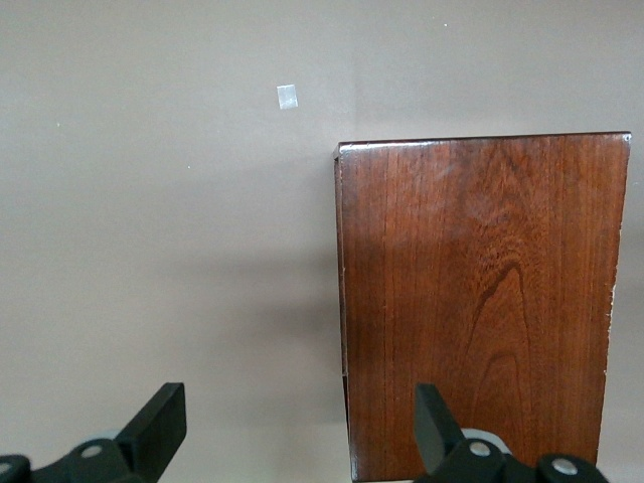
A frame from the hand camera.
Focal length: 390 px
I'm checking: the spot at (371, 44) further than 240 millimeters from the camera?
Yes.
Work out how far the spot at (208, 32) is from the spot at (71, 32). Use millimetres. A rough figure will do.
177 millimeters.
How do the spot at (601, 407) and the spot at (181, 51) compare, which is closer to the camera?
The spot at (601, 407).
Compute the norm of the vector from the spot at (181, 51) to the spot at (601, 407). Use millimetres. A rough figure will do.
638 millimeters.
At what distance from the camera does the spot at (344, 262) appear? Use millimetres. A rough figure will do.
354 millimeters.
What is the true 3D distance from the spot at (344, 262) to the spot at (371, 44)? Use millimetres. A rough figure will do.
324 millimeters.
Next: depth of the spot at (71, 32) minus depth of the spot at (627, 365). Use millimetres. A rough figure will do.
-108 millimeters.
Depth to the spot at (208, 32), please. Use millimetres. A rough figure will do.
506 millimeters.
